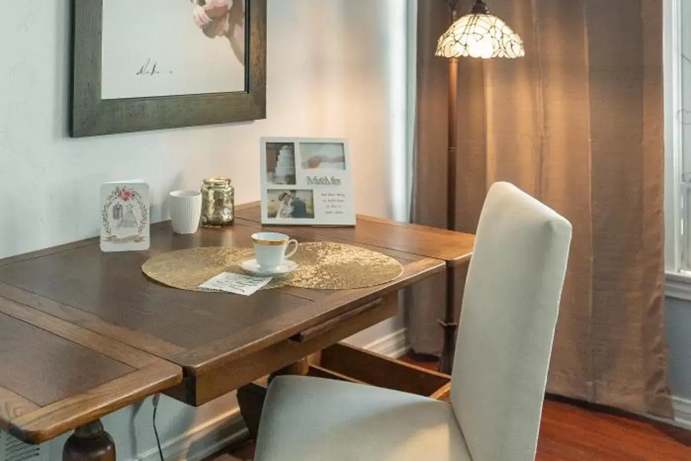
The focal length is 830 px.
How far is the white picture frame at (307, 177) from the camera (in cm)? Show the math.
Edge pixels: (260, 184), (352, 184)
Physical size ≈ 26.5 cm
Size in pixels = 352 − 260 = 92 px
Distance = focal length × physical size / size in pixels = 830 × 26.5 / 92 = 239.1 cm
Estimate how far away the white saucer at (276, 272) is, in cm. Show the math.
Edge pixels: (238, 265), (297, 268)
Physical size ≈ 13.5 cm
Size in pixels = √((297 − 238)² + (268 − 265)²) = 59 px
Distance = focal length × physical size / size in pixels = 830 × 13.5 / 59 = 189.9 cm
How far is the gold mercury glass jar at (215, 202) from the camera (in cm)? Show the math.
Edge pixels: (217, 176), (218, 227)
Physical size ≈ 14.6 cm
Size in pixels = √((218 − 217)² + (227 − 176)²) = 51 px
Distance = focal length × physical size / size in pixels = 830 × 14.6 / 51 = 237.6 cm
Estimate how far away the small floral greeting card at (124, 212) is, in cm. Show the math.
Edge pixels: (125, 180), (124, 252)
Physical size ≈ 18.0 cm
Size in pixels = √((125 − 124)² + (252 − 180)²) = 72 px
Distance = focal length × physical size / size in pixels = 830 × 18.0 / 72 = 207.5 cm
